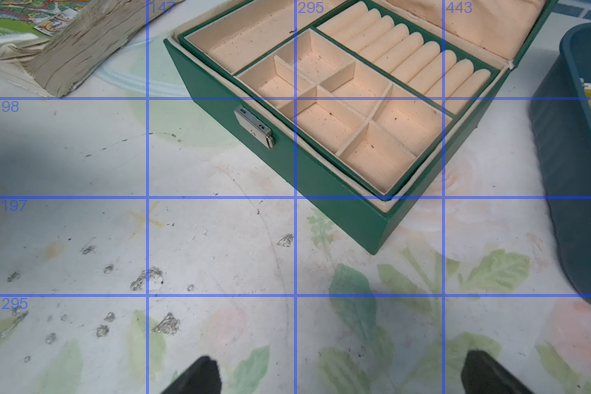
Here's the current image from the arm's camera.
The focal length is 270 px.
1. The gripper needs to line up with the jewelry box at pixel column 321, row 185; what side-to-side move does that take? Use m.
left by 0.011
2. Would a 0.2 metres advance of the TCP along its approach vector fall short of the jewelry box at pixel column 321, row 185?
No
